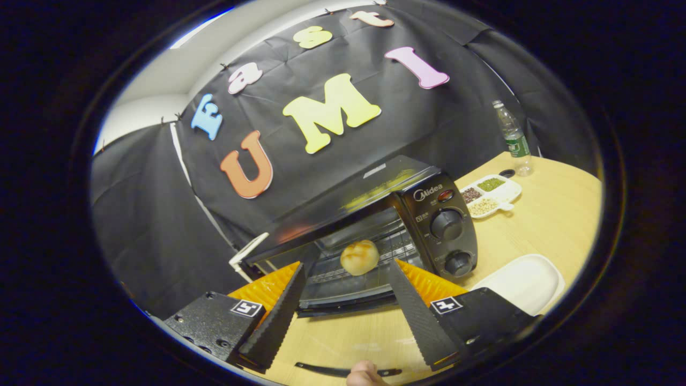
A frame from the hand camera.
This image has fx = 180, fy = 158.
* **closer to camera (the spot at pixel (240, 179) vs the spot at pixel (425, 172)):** the spot at pixel (425, 172)
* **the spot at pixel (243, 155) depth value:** 28 in
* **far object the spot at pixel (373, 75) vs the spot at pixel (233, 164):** the spot at pixel (233, 164)
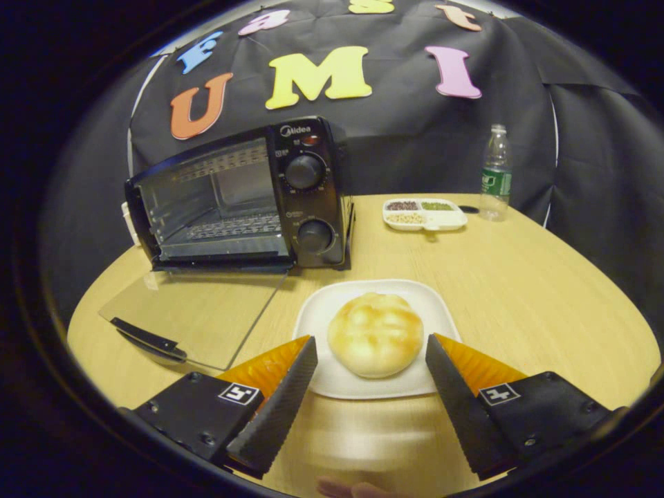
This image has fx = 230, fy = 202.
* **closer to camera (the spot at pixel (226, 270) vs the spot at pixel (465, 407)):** the spot at pixel (465, 407)
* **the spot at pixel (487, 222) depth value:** 14 in
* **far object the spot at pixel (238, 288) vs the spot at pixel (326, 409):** the spot at pixel (238, 288)
